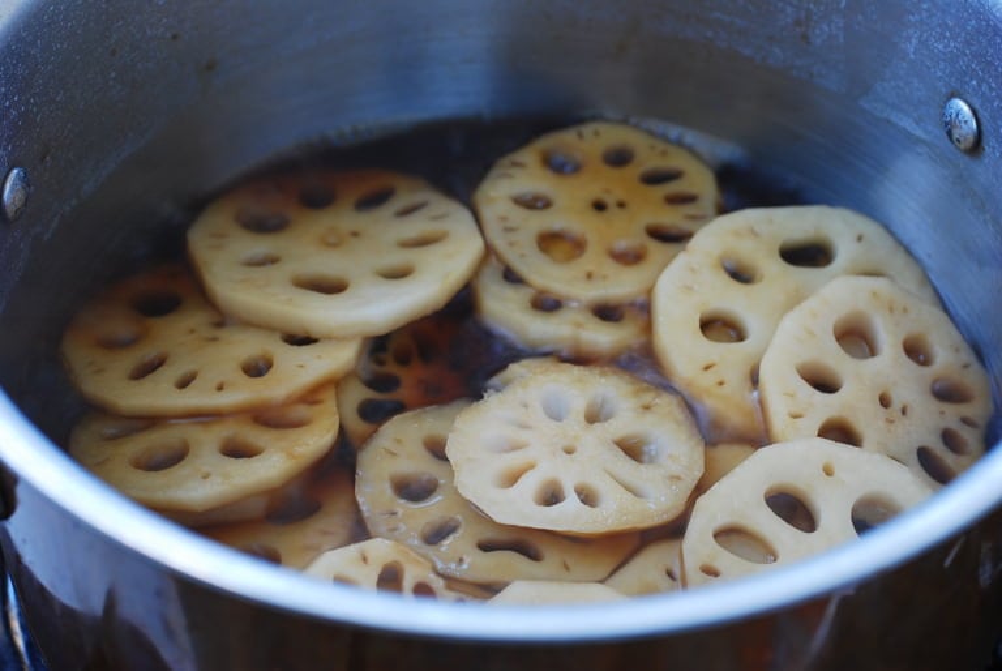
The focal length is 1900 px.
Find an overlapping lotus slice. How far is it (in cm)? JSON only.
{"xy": [188, 351], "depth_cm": 42.8}
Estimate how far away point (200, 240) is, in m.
0.455
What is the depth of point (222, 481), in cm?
39.5
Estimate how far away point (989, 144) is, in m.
0.435
